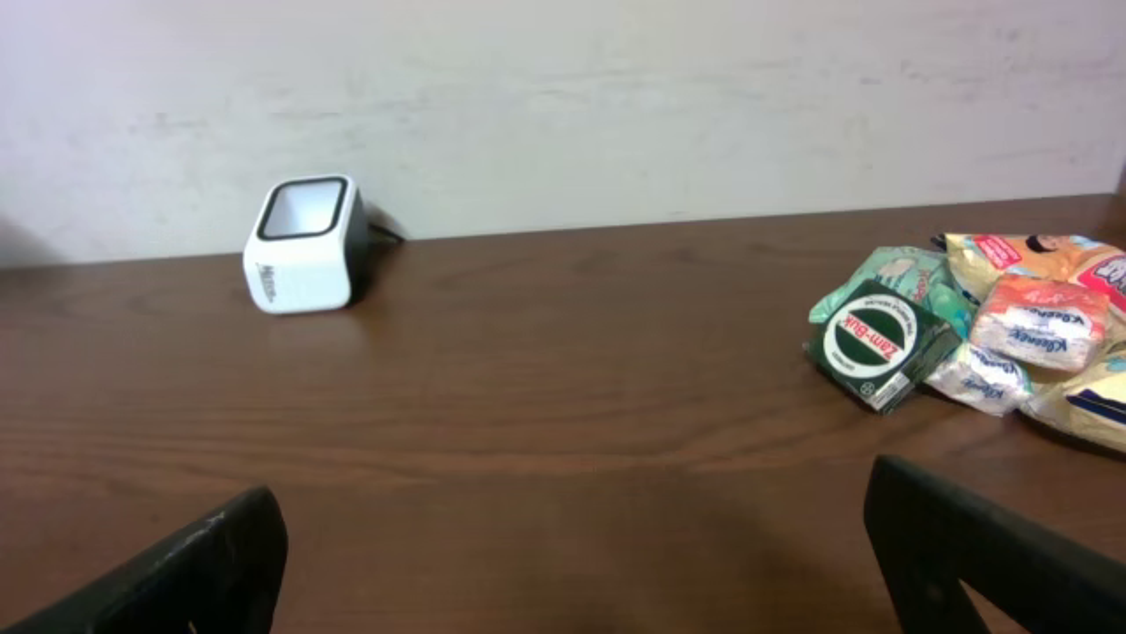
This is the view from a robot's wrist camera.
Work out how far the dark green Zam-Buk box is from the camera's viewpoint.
Estimated at 336 mm.
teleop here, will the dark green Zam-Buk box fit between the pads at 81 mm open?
yep
